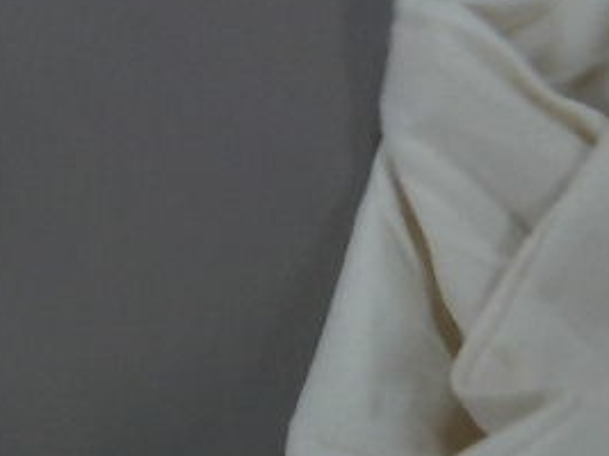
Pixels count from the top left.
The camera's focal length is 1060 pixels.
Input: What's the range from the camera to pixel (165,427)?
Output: roughly 21.8 centimeters
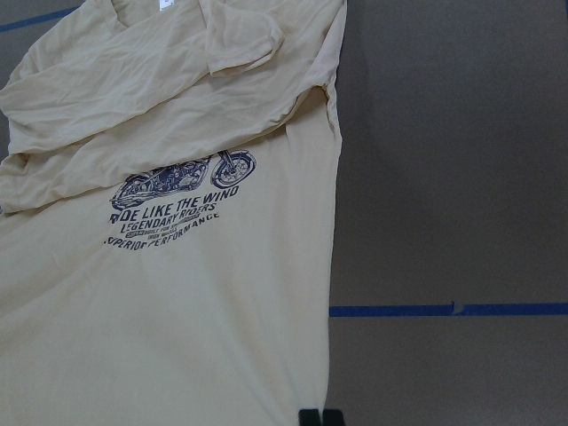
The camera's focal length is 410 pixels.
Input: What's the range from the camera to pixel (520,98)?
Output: roughly 38.5 centimeters
